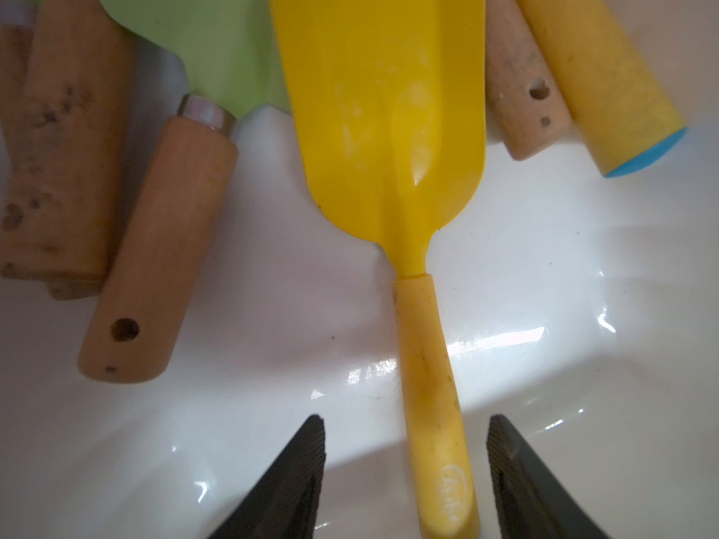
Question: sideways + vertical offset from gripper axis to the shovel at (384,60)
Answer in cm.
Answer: The alignment correction needed for the shovel at (384,60) in gripper coordinates is 0.6 cm left and 9.8 cm up.

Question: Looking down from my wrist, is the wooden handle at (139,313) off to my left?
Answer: Yes

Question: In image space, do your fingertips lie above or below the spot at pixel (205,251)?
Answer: The fingertips appear below the spot at pixel (205,251) in the photo.

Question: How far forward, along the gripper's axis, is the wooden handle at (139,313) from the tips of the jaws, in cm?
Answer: Along where the gripper points, the separation between its tips and the wooden handle at (139,313) is 1.4 cm.

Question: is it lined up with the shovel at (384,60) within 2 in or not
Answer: No

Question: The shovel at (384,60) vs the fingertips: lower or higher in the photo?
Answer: The shovel at (384,60) is higher in the photo.

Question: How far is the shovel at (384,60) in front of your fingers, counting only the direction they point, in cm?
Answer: The fingertips would draw even with the shovel at (384,60) after a forward move of 4.6 cm.

